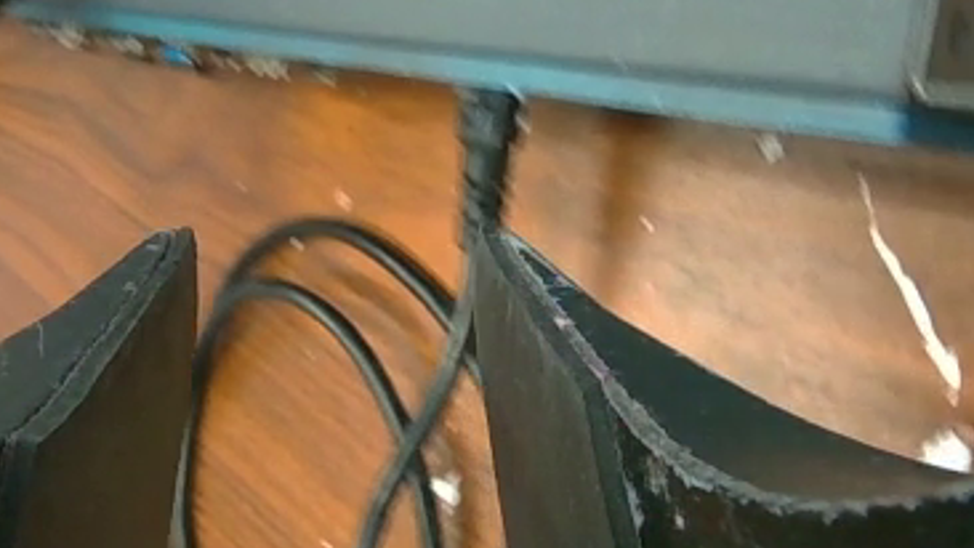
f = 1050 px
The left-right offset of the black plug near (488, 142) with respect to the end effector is 1 in right.
